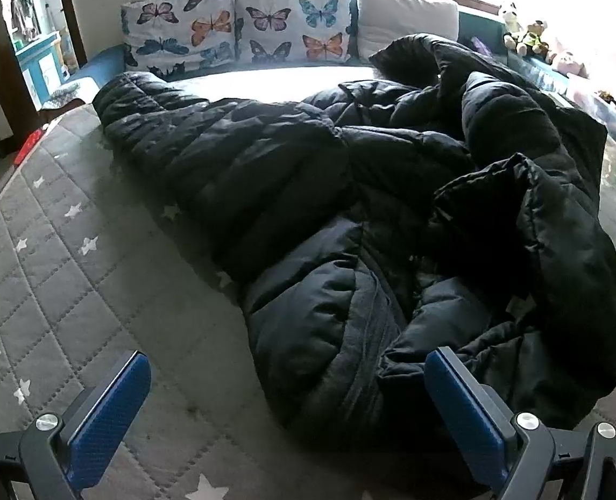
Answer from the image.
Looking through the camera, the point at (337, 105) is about 33 centimetres away.
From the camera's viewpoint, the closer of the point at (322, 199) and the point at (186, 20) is the point at (322, 199).
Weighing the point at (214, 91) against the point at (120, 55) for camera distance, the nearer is the point at (214, 91).
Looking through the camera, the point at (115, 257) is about 28 centimetres away.
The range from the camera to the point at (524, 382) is 12 centimetres.
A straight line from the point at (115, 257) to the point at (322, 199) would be 20 centimetres long.
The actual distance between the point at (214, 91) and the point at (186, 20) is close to 132 centimetres.
